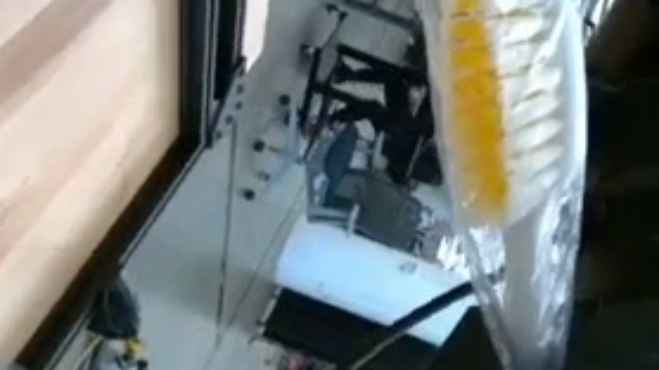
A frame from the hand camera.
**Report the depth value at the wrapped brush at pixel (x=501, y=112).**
~8.5 cm

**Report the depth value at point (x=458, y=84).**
~8.6 cm

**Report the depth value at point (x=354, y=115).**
~517.5 cm

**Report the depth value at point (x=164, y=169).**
~63.4 cm

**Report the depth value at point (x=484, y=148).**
~8.5 cm

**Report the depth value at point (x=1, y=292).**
~46.5 cm

